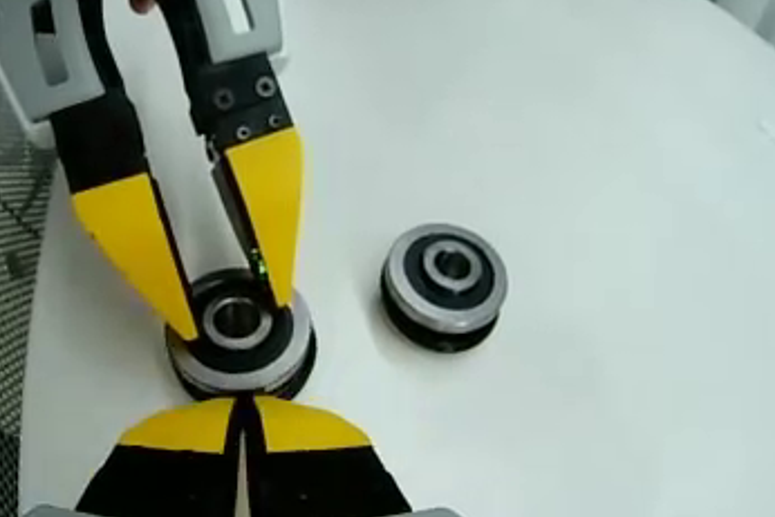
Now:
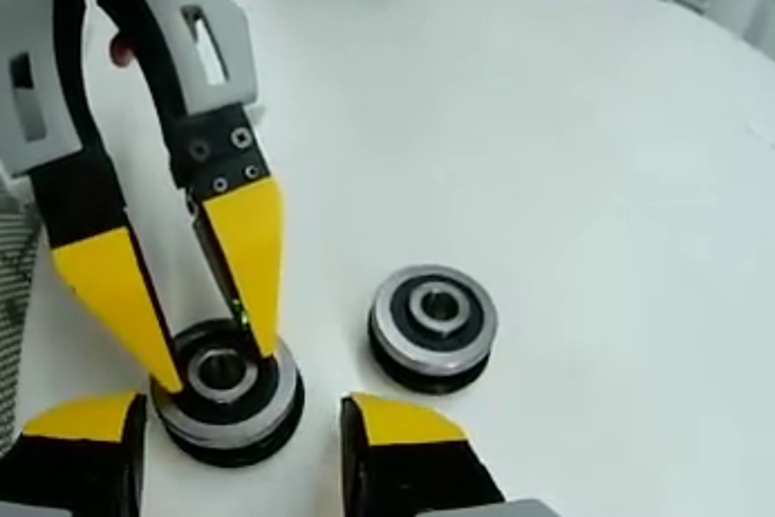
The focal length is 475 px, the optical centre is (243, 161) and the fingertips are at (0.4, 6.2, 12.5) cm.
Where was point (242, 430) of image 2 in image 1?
[256, 379]
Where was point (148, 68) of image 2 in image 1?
[172, 15]
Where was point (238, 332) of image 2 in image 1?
[255, 282]
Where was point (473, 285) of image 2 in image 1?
[485, 246]
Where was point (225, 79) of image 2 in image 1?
[250, 28]
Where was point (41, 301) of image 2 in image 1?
[56, 247]
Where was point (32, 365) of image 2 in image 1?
[47, 314]
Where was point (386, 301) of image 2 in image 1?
[400, 257]
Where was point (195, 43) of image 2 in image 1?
out of view
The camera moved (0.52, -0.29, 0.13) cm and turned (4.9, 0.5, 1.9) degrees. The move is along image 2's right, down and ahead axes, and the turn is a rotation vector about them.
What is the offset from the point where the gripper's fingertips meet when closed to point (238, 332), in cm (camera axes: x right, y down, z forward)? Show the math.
Same point in image 1: (255, 282)
Lens distortion: small
Corrected for the turn = (255, 282) rotated by (-4.9, -0.5, -1.9) degrees = (256, 326)
Parallax in x = 256 − 238 = 18 px
Pixels from centre = 256 − 243 = 13 px
Depth = (focal length × move right − pixels from centre × move ahead) ÷ parallax = (475 × 0.52 − 13 × 0.13) ÷ 18 = (247 − 1.69) ÷ 18 = 245.31 ÷ 18 = 13.6 cm
Right of the camera ≈ -0.2 cm
Down from the camera ≈ 5.1 cm
From the fingertips = (right, down, depth) − fingertips = (-0.2, 5.1, 13.6) − (0.4, 6.2, 12.5) = (-0.6, -1.1, 1.1) cm
If I closed now, would that point be between the fingertips? maybe
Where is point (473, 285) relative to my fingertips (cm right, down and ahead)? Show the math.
Same point in image 1: (485, 246)
Lens distortion: significant, but it mostly cancels in the depth
Corrected for the turn = (485, 246) rotated by (-4.9, -0.5, -1.9) degrees = (488, 280)
Parallax in x = 488 − 473 = 15 px
Pixels from centre = 488 − 243 = 245 px
Depth = (focal length × move right − pixels from centre × move ahead) ÷ parallax = (475 × 0.52 − 245 × 0.13) ÷ 15 = (247 − 31.85) ÷ 15 = 215.15 ÷ 15 = 14.3 cm
Right of the camera ≈ 7.8 cm
Down from the camera ≈ 4.2 cm
From the fingertips = (right, down, depth) − fingertips = (7.8, 4.2, 14.3) − (0.4, 6.2, 12.5) = (7.4, -2.0, 1.8) cm
If I closed now, would that point be between the fingertips? no
